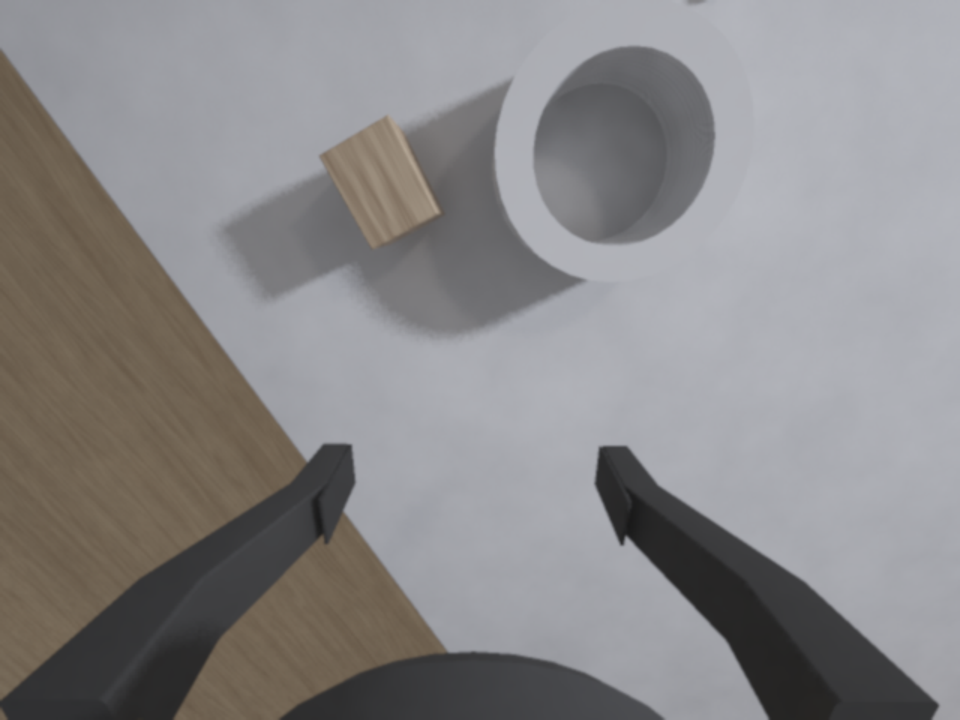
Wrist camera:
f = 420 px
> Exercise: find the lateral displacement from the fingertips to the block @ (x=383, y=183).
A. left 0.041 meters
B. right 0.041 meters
A
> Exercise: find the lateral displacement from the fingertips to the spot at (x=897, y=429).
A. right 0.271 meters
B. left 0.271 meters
A
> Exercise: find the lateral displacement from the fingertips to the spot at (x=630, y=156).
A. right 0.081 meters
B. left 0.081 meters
A
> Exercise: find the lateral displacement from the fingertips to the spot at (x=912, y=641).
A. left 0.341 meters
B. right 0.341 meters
B
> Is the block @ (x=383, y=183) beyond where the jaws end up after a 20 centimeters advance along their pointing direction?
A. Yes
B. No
B
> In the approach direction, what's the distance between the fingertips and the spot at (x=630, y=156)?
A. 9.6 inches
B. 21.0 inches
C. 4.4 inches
C
